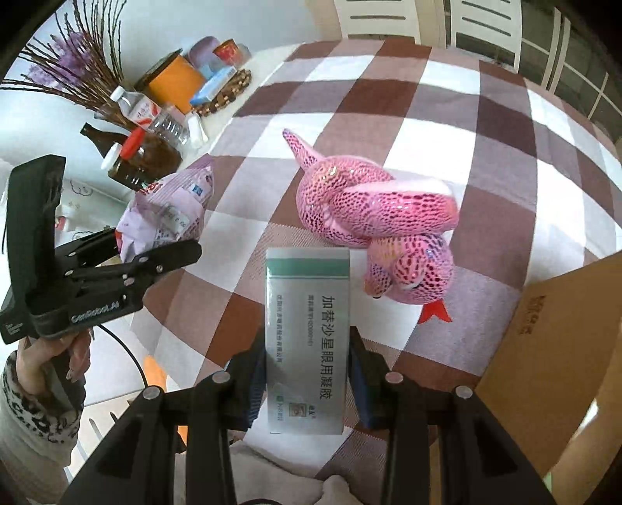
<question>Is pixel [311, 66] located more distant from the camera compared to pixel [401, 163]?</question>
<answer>Yes</answer>
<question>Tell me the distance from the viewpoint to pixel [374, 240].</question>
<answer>The scene depth at pixel [374, 240] is 7.3 inches.</answer>
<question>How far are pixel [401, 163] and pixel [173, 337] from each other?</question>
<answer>The distance from pixel [401, 163] to pixel [173, 337] is 16.3 inches.</answer>
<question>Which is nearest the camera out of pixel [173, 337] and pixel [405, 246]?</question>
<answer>Comparing pixel [173, 337] and pixel [405, 246], the smaller distance from the camera belongs to pixel [405, 246].</answer>
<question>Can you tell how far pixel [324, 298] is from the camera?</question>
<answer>Pixel [324, 298] is at a depth of 4.0 inches.</answer>
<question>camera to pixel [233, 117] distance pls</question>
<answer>The z-distance from the camera to pixel [233, 117] is 15.6 inches.</answer>
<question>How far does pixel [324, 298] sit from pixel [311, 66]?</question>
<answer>The distance separating pixel [311, 66] and pixel [324, 298] is roughly 19.8 inches.</answer>
